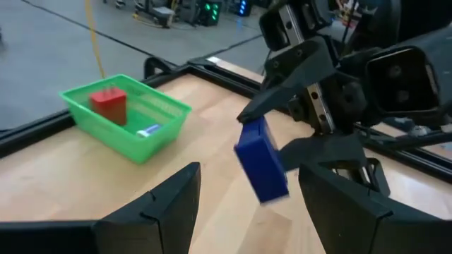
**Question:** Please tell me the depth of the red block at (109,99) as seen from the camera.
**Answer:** It's about 0.331 m away.

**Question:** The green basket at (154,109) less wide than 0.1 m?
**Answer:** No.

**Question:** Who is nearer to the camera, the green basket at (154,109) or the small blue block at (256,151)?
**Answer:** The small blue block is closest.

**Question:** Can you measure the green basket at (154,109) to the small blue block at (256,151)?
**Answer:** It comes to 0.312 m.

